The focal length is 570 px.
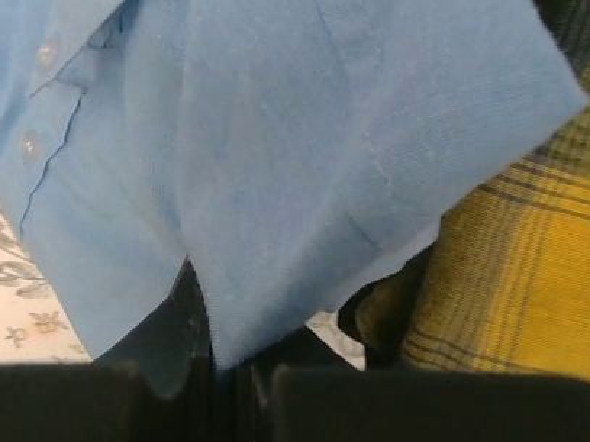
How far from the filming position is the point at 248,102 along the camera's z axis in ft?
0.311

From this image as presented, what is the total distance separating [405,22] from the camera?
0.086 meters

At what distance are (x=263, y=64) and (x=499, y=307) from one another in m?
0.084

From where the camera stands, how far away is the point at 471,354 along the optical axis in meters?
0.143

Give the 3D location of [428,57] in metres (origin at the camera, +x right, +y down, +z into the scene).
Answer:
(0.019, -0.024, 0.084)

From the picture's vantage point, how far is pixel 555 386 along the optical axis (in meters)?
0.035

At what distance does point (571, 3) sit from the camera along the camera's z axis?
0.132m

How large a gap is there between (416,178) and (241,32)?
0.124 feet

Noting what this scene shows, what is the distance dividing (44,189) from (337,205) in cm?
11.7

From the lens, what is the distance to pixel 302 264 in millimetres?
88

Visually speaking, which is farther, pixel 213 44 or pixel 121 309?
pixel 121 309

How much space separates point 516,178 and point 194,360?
3.52 inches

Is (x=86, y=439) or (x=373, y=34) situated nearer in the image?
(x=86, y=439)

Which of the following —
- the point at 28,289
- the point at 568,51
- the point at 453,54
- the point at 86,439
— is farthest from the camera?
the point at 28,289

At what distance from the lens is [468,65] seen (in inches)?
3.28

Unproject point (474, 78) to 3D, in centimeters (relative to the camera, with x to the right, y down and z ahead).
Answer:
(2.5, -2.0, 8.3)

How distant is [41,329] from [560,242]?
0.773ft

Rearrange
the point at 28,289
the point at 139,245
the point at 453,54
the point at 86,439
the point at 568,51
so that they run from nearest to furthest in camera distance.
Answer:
the point at 86,439, the point at 453,54, the point at 568,51, the point at 139,245, the point at 28,289

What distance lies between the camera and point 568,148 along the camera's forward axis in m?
0.135

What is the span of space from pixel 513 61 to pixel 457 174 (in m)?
0.018

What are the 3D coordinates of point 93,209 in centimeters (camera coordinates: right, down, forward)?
(-5.9, -0.3, 16.0)

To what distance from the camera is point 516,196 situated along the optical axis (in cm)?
13.5

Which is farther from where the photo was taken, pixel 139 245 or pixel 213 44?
pixel 139 245
